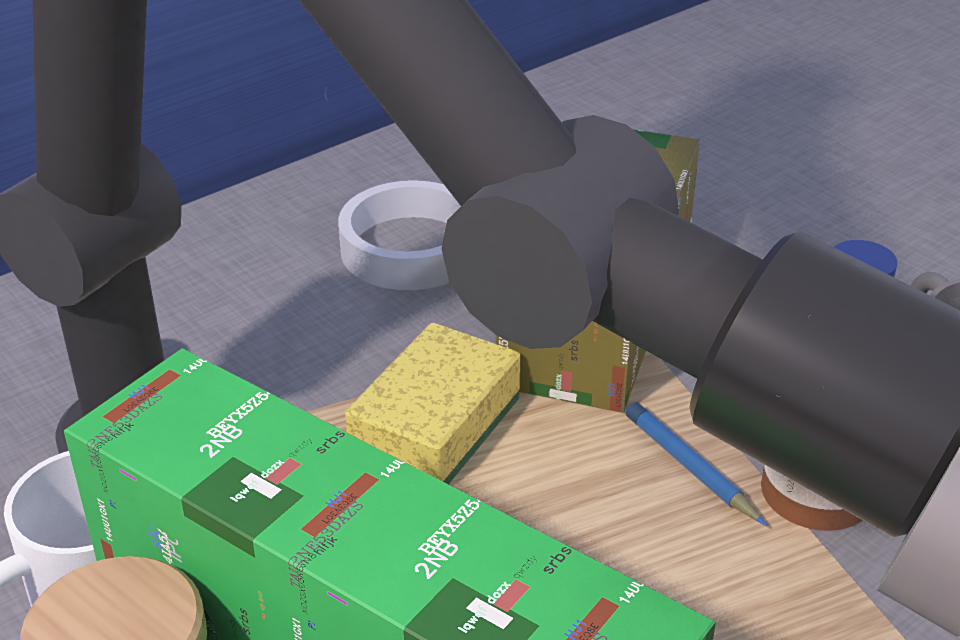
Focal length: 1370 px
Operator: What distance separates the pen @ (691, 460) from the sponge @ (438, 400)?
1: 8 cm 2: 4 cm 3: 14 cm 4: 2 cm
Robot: 3: 14 cm
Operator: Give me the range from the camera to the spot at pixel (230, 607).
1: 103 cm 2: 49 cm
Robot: 2: 49 cm
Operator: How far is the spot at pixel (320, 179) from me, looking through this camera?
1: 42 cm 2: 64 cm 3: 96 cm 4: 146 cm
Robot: 3: 96 cm
